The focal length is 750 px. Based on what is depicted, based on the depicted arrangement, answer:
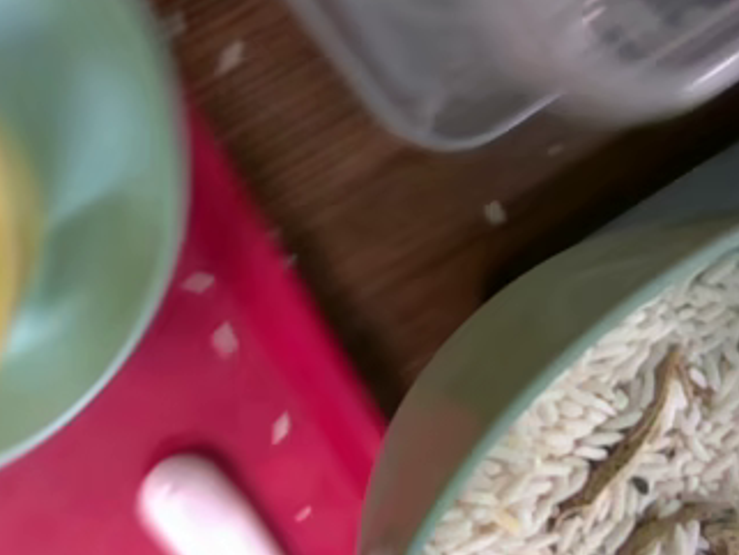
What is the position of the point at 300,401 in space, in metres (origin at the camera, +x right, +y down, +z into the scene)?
(-0.018, 0.033, 0.196)

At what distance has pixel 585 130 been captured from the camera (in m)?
0.21

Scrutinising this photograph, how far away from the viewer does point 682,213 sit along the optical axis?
0.713ft

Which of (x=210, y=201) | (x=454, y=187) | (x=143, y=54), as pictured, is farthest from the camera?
(x=454, y=187)

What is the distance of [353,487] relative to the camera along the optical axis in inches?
7.99

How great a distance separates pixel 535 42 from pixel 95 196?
0.350 ft

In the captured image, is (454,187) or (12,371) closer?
(12,371)

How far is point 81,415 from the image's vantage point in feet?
0.60

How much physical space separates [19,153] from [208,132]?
43mm

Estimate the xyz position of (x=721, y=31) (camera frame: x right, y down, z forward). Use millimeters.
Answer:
(48, -34, 105)

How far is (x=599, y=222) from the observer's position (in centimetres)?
21.3

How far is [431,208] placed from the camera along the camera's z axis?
0.20 m

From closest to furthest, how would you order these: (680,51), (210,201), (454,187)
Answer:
1. (680,51)
2. (210,201)
3. (454,187)

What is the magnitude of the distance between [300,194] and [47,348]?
7.3cm

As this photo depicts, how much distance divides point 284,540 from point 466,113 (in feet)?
0.41

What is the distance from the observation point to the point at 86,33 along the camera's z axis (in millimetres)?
150

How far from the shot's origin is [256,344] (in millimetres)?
192

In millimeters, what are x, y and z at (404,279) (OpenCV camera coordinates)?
(9, 1, 202)

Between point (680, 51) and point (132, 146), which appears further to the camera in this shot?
point (132, 146)

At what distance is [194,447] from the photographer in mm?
192

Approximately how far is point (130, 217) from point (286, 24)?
6.6 cm

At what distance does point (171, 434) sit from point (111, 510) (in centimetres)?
2.5
